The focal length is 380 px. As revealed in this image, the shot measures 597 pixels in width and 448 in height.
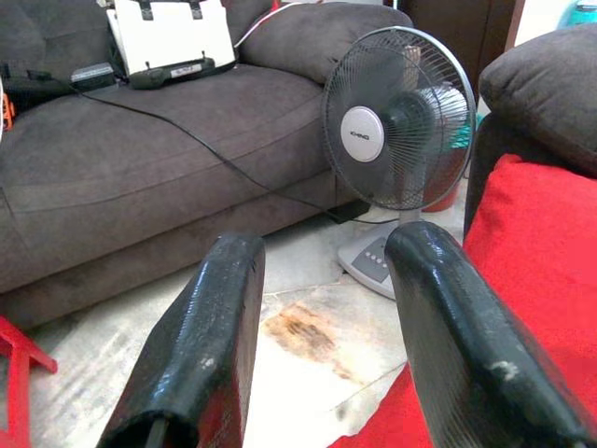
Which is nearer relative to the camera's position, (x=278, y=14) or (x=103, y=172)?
(x=103, y=172)

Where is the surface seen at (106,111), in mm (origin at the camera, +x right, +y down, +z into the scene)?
(-390, -225, 758)

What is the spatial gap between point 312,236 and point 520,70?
2.276 feet

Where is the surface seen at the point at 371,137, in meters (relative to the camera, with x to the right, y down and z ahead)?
(0.126, -0.151, 0.670)

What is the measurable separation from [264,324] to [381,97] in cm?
52.8

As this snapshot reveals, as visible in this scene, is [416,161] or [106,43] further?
[106,43]

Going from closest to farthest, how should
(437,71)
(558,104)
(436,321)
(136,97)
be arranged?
1. (436,321)
2. (558,104)
3. (437,71)
4. (136,97)

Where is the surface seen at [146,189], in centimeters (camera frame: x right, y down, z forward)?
(-29.5, -6.3, 72.3)

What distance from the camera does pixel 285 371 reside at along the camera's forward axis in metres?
0.74

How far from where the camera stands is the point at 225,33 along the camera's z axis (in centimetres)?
100.5

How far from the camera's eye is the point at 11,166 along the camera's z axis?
2.151 ft

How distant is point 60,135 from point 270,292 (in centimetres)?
54.6

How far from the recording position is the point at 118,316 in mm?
881

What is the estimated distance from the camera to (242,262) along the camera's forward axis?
0.08 metres

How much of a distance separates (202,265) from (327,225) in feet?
3.42

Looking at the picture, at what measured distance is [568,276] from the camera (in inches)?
15.01

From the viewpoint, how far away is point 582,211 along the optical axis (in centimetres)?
40.1

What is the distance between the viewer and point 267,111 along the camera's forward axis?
2.676ft

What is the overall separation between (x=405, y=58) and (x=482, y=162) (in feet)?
0.71

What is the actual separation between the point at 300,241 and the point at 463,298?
100.1 cm

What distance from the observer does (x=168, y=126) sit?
748mm

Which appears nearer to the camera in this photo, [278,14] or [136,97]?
[136,97]

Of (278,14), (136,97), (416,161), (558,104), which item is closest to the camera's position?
(558,104)
